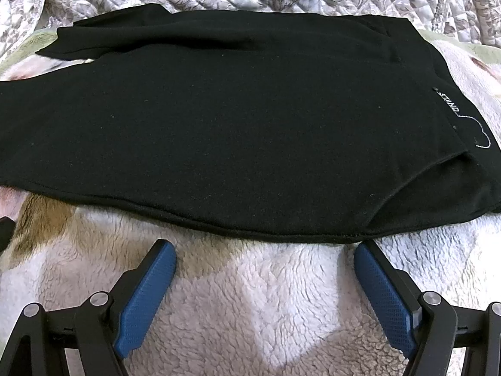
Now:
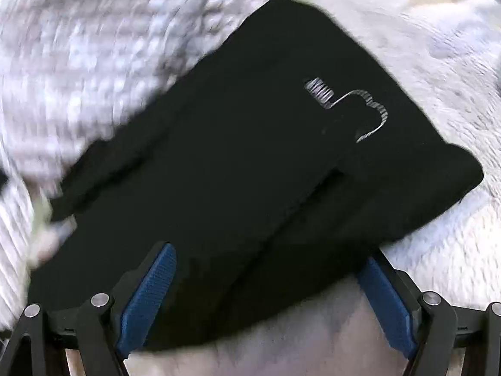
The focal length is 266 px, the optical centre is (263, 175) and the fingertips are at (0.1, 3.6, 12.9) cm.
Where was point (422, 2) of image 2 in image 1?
out of view
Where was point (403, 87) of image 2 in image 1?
[494, 136]
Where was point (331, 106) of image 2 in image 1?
[459, 116]
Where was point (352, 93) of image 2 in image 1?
[472, 118]
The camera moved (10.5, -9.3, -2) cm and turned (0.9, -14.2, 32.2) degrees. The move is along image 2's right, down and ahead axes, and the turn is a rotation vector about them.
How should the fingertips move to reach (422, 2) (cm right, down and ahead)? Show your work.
Match in image 1: out of view, so can't triangulate
Depth ≈ 16.0 cm
Right of the camera ≈ 13.6 cm
Down from the camera ≈ -14.7 cm
Offset = (right, down, depth) − fingertips = (13.6, -14.7, 16.0) − (0.1, 3.6, 12.9) = (13.5, -18.3, 3.1) cm
Between the fingers? no
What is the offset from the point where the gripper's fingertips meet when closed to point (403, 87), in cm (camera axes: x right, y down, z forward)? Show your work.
Match in image 1: (494, 136)
Lens distortion: too large to triangulate
Depth ≈ 14.6 cm
Right of the camera ≈ 9.0 cm
Down from the camera ≈ -5.6 cm
Offset = (right, down, depth) − fingertips = (9.0, -5.6, 14.6) − (0.1, 3.6, 12.9) = (8.9, -9.2, 1.7) cm
Between the fingers? no
